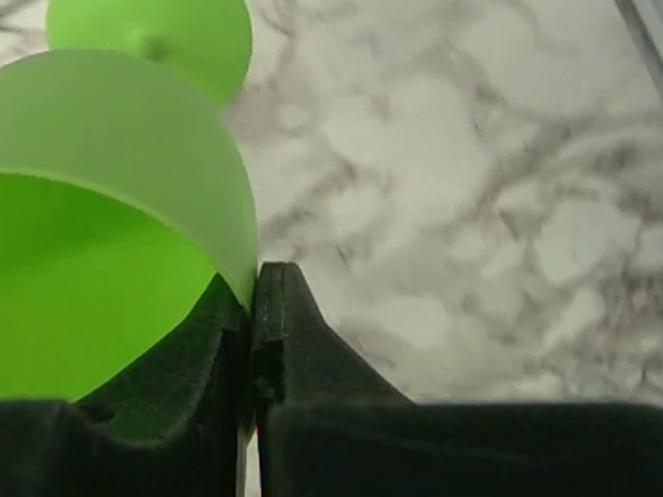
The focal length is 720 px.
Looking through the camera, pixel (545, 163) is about 40.4 cm away.
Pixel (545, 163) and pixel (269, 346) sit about 33.7 cm from each other.
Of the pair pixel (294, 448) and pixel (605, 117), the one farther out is pixel (605, 117).
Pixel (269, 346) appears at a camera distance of 9.8 cm.
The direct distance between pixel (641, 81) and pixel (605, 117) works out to 2.8 cm.
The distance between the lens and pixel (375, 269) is 41.8 cm.
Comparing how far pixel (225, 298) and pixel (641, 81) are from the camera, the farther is pixel (641, 81).
